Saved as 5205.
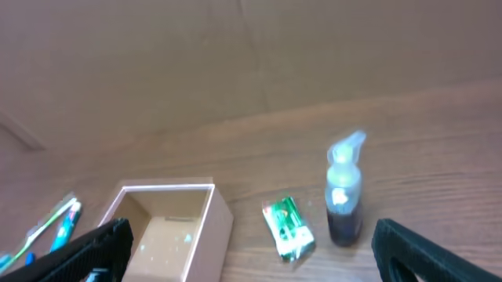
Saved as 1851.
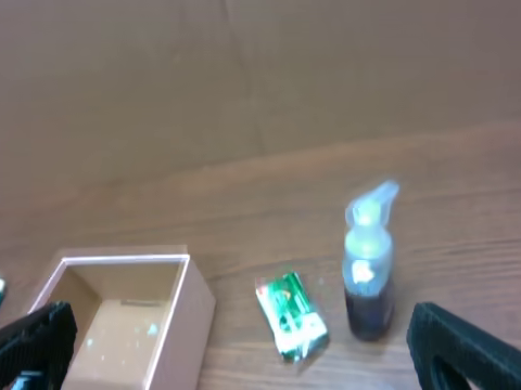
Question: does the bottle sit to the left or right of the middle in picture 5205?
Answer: right

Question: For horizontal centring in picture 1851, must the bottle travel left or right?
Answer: left

